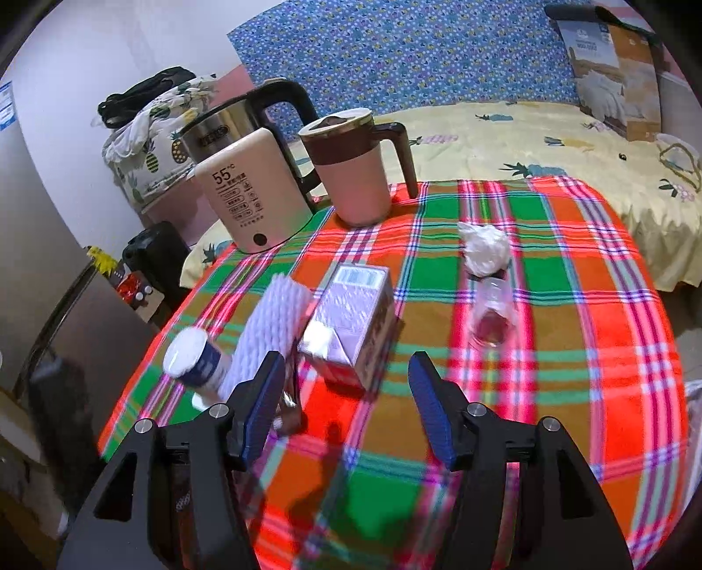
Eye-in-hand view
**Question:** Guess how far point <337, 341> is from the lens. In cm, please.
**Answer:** 14.9 cm

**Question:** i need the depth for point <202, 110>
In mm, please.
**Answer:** 847 mm

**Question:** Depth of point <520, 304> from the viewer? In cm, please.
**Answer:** 17.7 cm

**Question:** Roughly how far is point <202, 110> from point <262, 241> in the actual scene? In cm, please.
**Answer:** 97.5 cm

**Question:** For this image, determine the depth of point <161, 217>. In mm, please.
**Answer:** 980 mm

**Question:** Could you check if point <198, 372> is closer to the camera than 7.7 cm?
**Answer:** no

